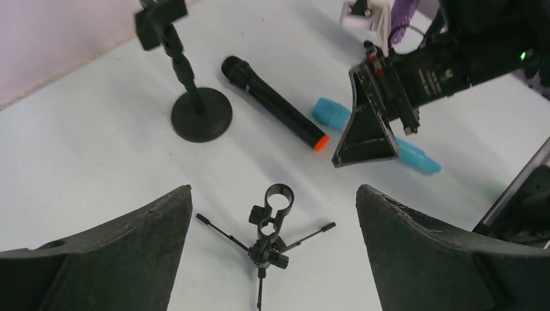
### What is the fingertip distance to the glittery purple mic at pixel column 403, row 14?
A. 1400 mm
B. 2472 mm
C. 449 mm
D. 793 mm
C

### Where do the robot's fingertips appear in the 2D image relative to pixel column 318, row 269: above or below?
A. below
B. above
B

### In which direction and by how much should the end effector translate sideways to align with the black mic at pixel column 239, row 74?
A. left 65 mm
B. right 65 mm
A

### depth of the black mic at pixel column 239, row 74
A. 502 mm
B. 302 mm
A

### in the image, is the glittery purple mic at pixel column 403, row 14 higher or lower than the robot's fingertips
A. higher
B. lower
A

